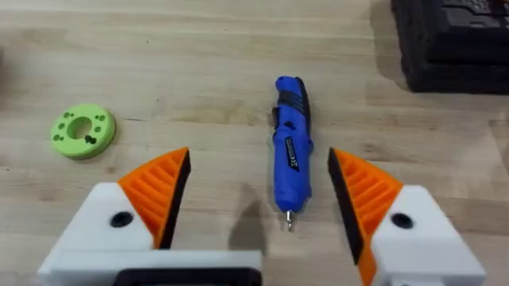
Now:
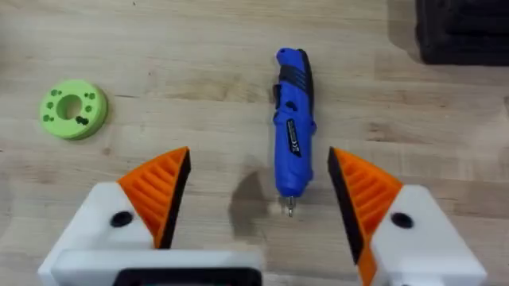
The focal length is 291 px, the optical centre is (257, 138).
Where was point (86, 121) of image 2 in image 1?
[94, 141]
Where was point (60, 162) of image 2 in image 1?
[64, 180]
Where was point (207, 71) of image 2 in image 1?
[211, 97]
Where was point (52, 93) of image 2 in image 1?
[65, 115]
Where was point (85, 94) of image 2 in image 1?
[95, 116]
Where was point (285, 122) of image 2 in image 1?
[284, 140]
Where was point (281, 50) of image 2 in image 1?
[280, 78]
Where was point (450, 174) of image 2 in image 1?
[445, 192]
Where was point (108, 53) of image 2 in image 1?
[120, 82]
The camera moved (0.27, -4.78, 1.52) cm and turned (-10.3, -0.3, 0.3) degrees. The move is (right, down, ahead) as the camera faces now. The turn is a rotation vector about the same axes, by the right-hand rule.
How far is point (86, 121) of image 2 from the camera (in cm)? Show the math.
Match in image 1: (94, 141)
Lens distortion: small
Without the rotation = (94, 141) rotated by (10.3, 0.3, -0.3) degrees = (94, 89)
Disparity in y = 89 - 121 = -32 px
Pixels from centre = 89 - 138 = -49 px
Depth = (focal length * move down - pixels from centre * move ahead) / disparity = (291 * (-4.78) - (-49) * 1.52) / (-32) = (-1390.98 - (-74.48)) / (-32) = -1316.5 / (-32) = 41.1 cm
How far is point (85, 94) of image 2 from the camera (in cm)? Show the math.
Match in image 1: (95, 116)
Lens distortion: small
Without the rotation = (95, 116) rotated by (10.3, 0.3, -0.3) degrees = (92, 63)
Disparity in y = 63 - 94 = -31 px
Pixels from centre = 63 - 138 = -75 px
Depth = (focal length * move down - pixels from centre * move ahead) / disparity = (291 * (-4.78) - (-75) * 1.52) / (-31) = (-1390.98 - (-114)) / (-31) = -1276.98 / (-31) = 41.2 cm
